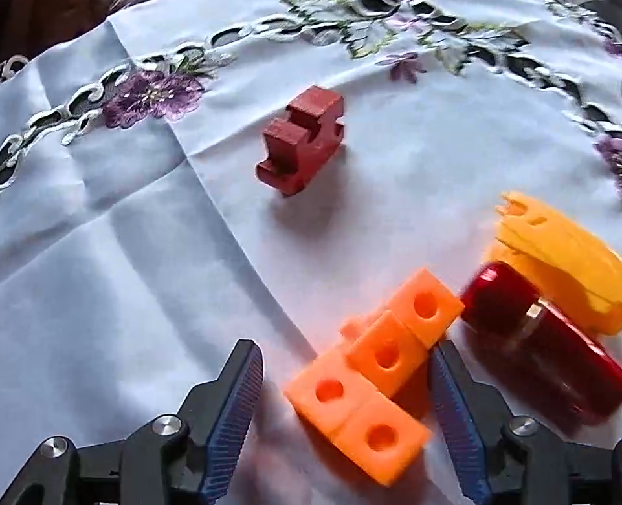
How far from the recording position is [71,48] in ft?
0.76

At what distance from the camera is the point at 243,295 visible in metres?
0.14

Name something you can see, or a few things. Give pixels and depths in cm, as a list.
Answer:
- glossy red cylinder (541, 348): 10.8 cm
- dark red notched block (301, 144): 14.4 cm
- white embroidered cloth (107, 283): 14.3 cm

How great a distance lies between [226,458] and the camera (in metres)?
0.08

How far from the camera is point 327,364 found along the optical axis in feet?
0.36

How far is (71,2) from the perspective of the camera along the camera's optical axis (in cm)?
34.4

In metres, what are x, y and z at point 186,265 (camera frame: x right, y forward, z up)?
(-0.048, 0.147, -0.005)

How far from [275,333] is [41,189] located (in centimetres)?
14.1

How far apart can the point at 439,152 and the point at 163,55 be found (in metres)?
0.18

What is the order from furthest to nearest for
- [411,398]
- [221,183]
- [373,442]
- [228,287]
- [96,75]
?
[96,75] > [221,183] > [228,287] > [411,398] > [373,442]

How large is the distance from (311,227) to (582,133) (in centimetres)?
16.9

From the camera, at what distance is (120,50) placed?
222 millimetres

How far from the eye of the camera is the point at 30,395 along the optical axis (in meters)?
0.12

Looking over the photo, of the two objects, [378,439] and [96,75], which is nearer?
[378,439]

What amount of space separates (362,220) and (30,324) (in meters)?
0.14

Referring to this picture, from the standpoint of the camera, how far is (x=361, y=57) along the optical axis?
0.695ft

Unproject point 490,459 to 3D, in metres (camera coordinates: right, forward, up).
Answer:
(0.036, 0.067, -0.043)

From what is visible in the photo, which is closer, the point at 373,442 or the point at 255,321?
the point at 373,442
